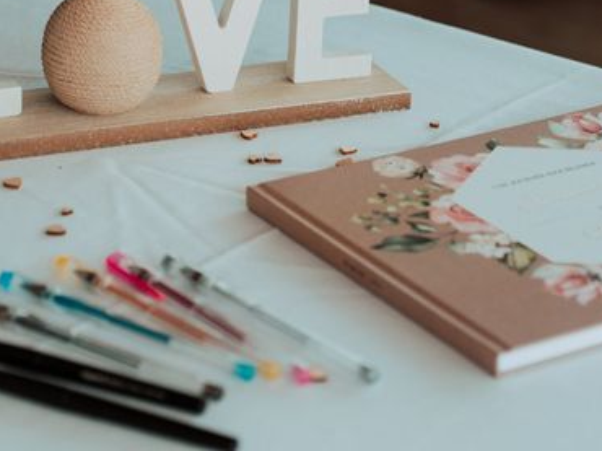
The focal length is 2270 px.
How far off is the jute wrapped vase at pixel x=101, y=49 from whoever took this picture (centimetres)? Digits only. -> 125.9
How far is the white pen at pixel x=270, y=318 from where the picture was taken (centimetres)? Digits only. -> 107.7
